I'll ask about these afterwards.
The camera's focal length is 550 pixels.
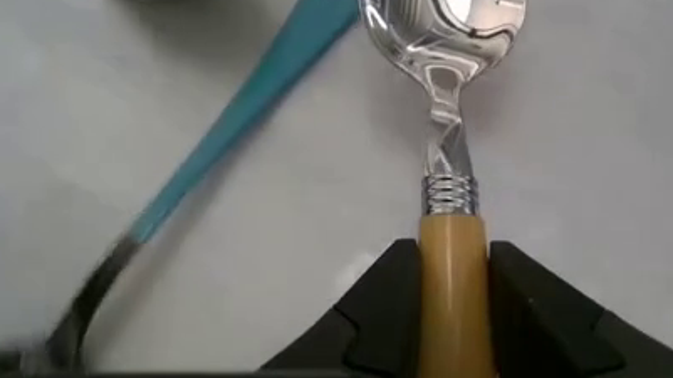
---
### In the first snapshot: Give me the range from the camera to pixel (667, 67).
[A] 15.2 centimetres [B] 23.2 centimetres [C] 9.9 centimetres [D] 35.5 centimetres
A

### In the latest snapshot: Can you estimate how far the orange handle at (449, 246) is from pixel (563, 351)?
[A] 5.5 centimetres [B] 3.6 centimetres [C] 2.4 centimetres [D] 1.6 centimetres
B

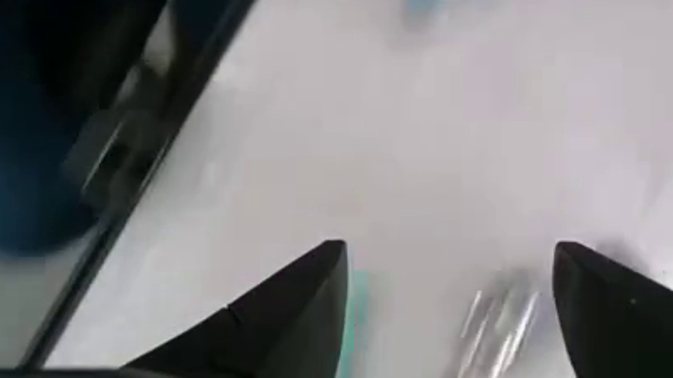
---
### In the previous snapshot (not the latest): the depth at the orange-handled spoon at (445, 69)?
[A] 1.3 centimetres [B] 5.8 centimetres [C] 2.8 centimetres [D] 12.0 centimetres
D

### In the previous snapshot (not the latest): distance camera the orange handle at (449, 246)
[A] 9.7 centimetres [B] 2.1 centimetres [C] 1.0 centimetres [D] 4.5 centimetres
A

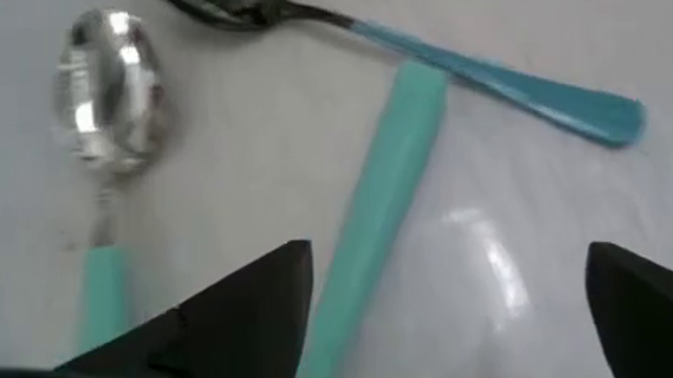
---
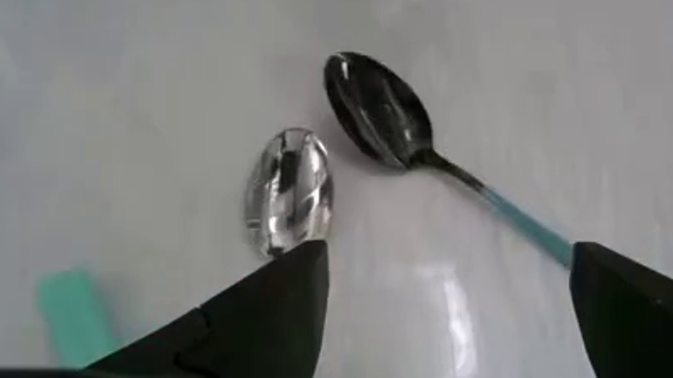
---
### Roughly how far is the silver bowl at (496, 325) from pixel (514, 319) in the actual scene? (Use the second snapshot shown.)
1.1 centimetres

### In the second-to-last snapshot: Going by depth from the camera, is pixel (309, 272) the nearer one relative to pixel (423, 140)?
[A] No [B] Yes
B

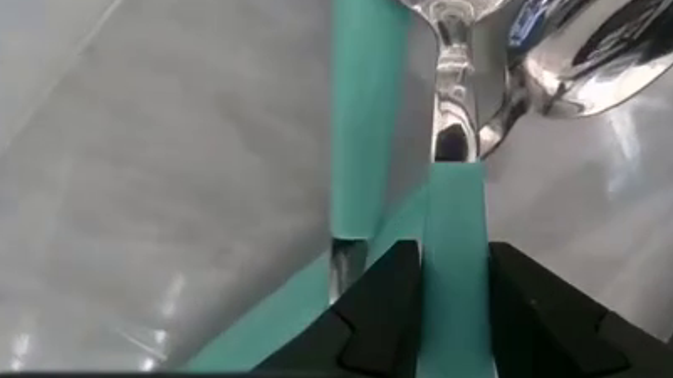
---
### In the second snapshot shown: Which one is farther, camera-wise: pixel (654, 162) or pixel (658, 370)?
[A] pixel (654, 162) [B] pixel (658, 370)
A

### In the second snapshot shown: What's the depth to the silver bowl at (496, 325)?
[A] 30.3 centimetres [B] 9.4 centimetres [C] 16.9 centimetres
A

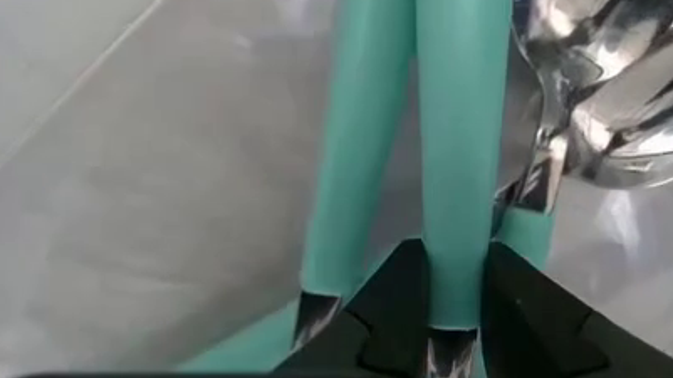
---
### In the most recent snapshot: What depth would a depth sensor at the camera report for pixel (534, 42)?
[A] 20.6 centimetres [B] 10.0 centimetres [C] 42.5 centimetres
B

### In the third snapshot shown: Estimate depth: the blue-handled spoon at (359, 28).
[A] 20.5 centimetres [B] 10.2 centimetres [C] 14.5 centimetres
A

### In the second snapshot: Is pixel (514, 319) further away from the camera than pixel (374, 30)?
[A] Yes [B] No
B

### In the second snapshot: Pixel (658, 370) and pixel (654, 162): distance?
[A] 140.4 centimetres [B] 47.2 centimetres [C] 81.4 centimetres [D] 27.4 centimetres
D

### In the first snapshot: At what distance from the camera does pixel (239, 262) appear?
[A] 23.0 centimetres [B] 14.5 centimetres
B

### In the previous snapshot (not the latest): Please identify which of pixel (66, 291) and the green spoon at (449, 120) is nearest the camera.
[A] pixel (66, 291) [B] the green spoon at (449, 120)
B

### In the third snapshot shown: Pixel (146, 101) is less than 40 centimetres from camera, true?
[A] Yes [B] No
A

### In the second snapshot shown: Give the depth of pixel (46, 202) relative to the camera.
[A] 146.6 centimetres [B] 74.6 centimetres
B

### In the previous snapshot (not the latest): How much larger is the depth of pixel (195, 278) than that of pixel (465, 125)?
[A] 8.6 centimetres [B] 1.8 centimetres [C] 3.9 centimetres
C

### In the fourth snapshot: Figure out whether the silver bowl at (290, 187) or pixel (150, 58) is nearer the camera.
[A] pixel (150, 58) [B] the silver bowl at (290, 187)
B

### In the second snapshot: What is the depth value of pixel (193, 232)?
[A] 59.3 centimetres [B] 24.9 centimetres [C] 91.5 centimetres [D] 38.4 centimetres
D

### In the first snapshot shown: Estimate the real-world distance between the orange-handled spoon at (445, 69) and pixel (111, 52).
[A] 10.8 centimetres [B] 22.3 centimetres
A

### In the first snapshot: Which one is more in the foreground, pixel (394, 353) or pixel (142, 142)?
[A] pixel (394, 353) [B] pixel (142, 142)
A

